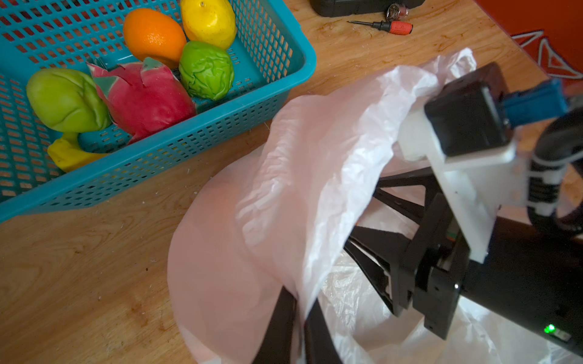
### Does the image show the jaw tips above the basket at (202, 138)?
no

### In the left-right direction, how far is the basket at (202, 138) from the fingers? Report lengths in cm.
left: 10.8

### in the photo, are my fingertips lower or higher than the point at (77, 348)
higher

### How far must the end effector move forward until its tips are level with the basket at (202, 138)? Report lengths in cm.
17.4

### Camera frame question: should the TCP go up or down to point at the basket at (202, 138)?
up

